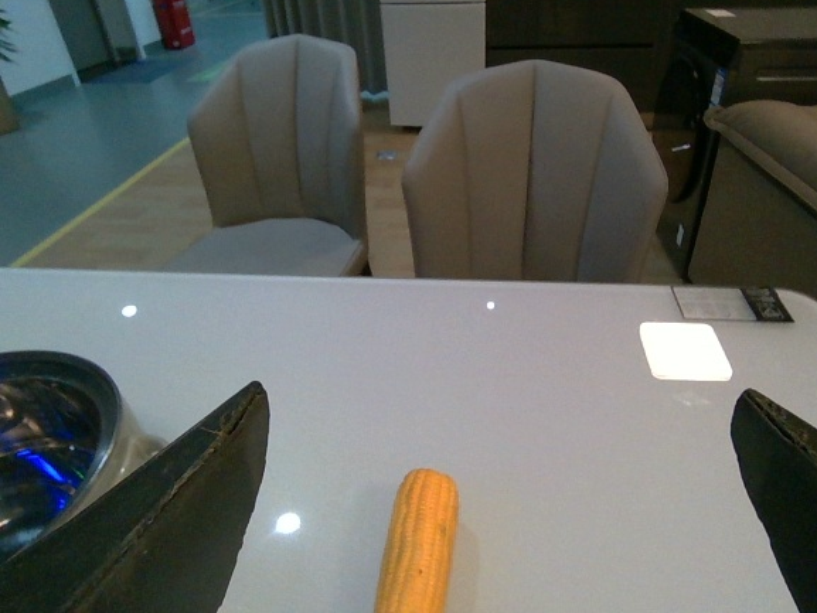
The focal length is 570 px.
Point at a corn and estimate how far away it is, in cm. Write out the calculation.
Pixel: (419, 538)
Endpoints: (387, 538), (453, 548)
Size in the image = √((453 - 387)² + (548 - 538)²) = 67 px
Actual size ≈ 4.8 cm
Distance = focal length · actual size / size in the image = 570 · 4.8 / 67 = 40.8 cm
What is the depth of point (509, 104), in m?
1.003
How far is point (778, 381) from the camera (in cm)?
62.4
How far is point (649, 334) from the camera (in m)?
0.692
